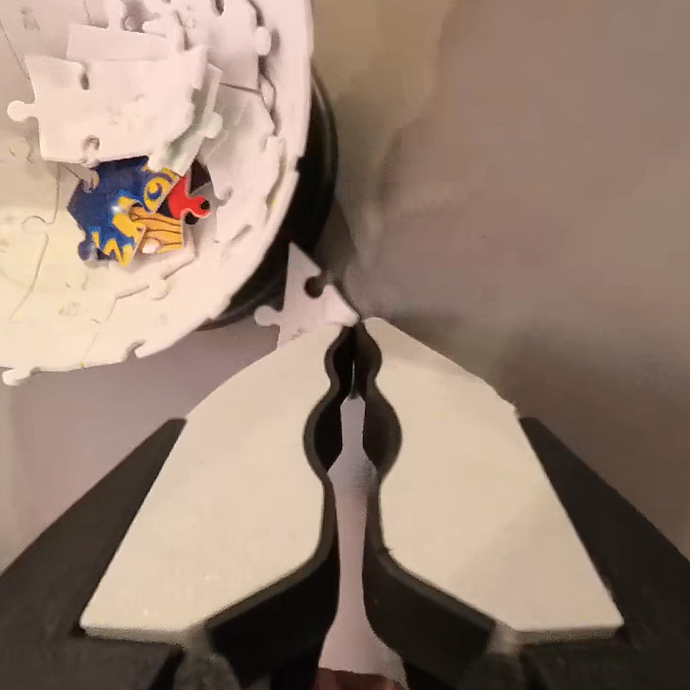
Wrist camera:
3D distance between the point at (686, 417) and the black stand at (323, 169) (m) = 0.10
front-most of the point at (169, 452), the black stand at (323, 169) = point at (169, 452)
depth at the point at (581, 314) (m) = 0.13
measured depth of the point at (89, 456) (m) = 0.18
